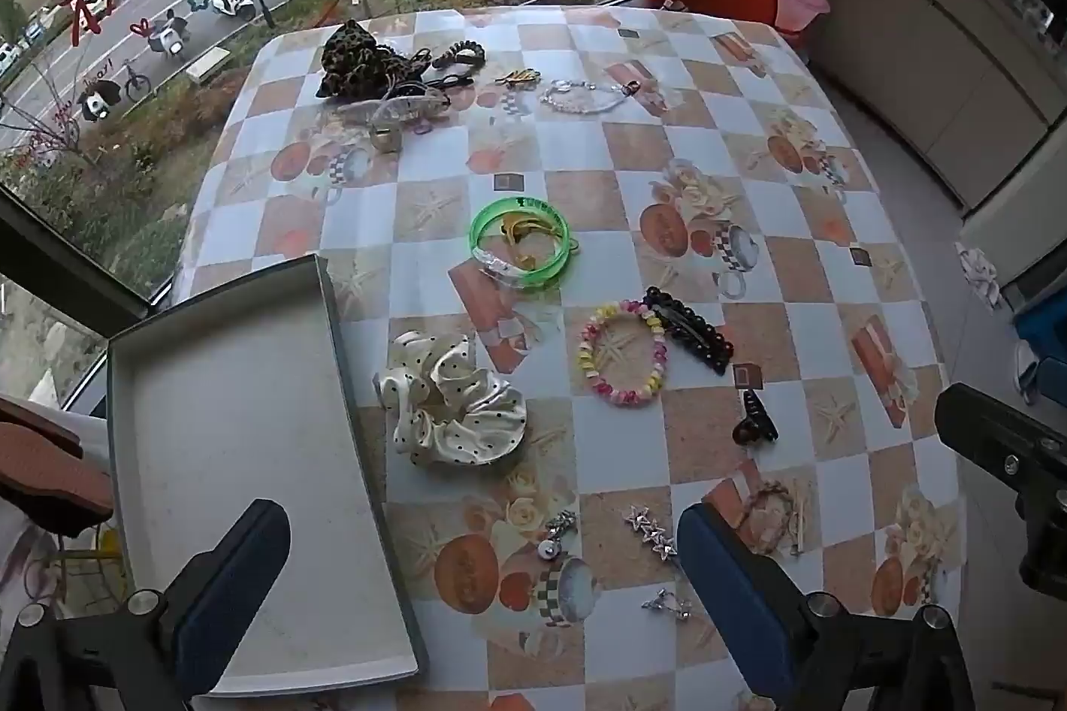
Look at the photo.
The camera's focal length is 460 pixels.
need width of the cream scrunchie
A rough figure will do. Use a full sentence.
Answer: For the cream scrunchie, the width is 94 millimetres.
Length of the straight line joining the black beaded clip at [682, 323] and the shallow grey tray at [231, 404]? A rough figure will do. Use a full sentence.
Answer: Going straight from the black beaded clip at [682, 323] to the shallow grey tray at [231, 404] covers 345 millimetres.
